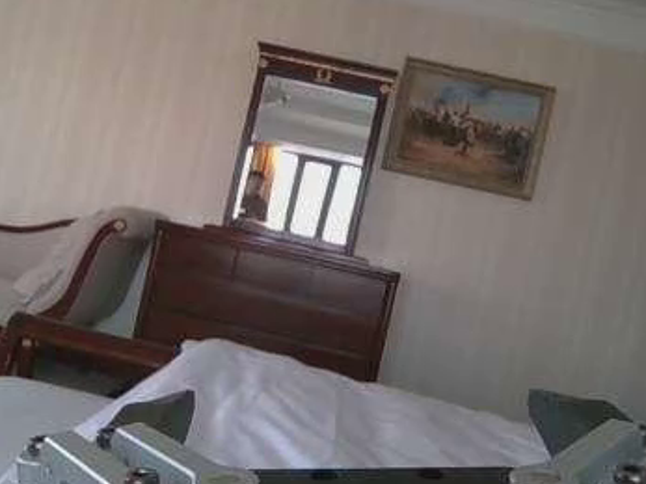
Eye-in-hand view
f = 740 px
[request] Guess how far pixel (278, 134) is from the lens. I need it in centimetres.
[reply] Roughly 375 cm
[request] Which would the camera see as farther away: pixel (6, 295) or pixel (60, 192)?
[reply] Pixel (60, 192)
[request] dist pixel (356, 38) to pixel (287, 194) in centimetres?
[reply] Roughly 88 cm
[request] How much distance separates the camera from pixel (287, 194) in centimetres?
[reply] Roughly 376 cm
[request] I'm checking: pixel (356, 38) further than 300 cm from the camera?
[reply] Yes
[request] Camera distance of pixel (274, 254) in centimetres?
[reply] Roughly 334 cm
